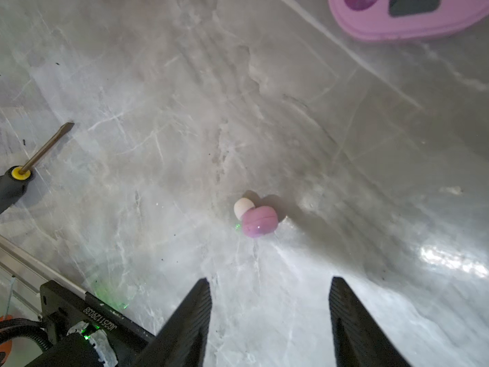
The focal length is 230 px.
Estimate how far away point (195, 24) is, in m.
0.138
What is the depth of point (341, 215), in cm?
12.0
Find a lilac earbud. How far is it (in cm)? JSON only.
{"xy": [259, 218], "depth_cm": 12.5}
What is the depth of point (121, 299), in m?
0.214
